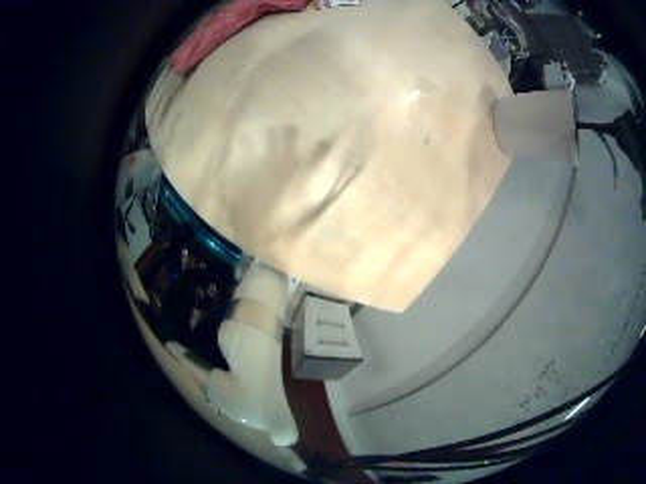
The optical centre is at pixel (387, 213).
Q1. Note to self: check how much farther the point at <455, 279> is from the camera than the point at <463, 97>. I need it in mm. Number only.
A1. 410

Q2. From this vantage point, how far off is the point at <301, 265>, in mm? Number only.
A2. 233

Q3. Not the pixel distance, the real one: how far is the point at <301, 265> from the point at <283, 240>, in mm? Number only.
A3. 54

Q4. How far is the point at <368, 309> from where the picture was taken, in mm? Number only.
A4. 968

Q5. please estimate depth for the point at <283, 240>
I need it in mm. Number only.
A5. 212

